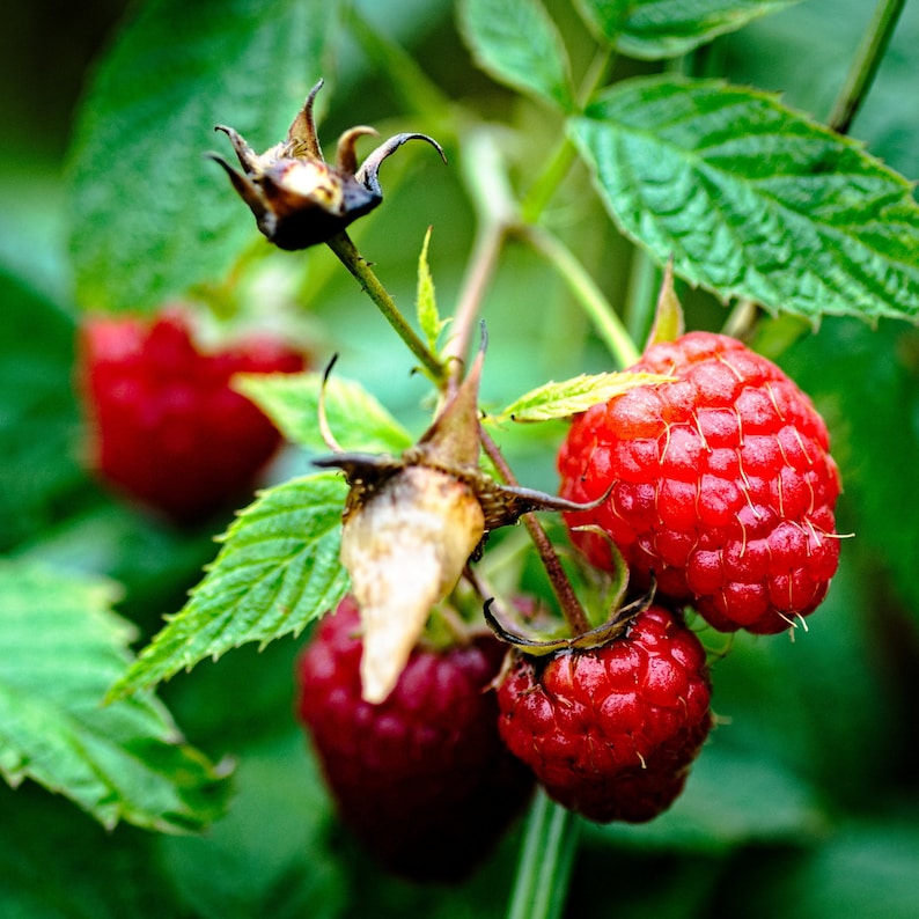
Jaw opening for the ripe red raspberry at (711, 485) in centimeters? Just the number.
1.8
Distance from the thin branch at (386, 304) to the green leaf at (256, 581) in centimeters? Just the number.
2.5
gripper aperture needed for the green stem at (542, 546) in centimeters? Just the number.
0.1
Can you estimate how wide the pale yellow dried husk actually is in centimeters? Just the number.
0.7
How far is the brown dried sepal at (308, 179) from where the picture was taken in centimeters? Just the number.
10.3
